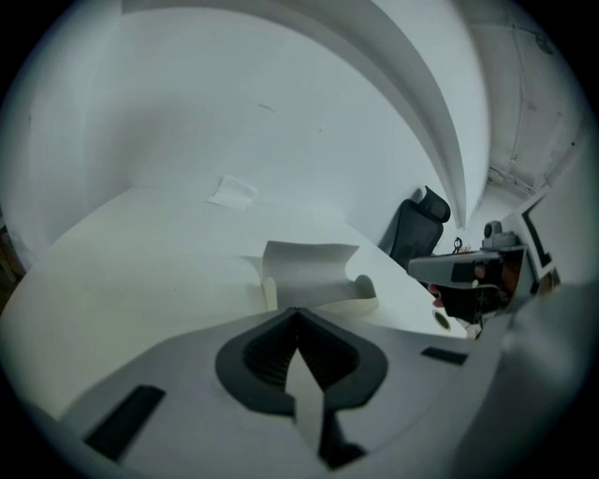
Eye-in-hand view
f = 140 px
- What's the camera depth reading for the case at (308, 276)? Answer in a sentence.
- The distance from the camera to the case at (308, 276) is 0.202 metres.
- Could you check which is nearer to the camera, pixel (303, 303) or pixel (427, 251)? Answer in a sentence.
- Of pixel (303, 303) and pixel (427, 251), the one in front from the camera's view is pixel (303, 303).
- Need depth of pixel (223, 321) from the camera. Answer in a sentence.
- The z-distance from the camera to pixel (223, 321) is 0.117 metres.
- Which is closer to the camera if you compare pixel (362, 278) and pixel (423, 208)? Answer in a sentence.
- Pixel (362, 278) and pixel (423, 208) differ in depth, and the closer of them is pixel (362, 278).
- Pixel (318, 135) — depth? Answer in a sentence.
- As far as I can tell, pixel (318, 135) is 0.378 metres from the camera.
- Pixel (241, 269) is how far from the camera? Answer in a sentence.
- The distance from the camera to pixel (241, 269) is 0.184 metres.
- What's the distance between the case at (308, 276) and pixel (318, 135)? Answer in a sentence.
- The straight-line distance between the case at (308, 276) and pixel (318, 135) is 0.421 metres.
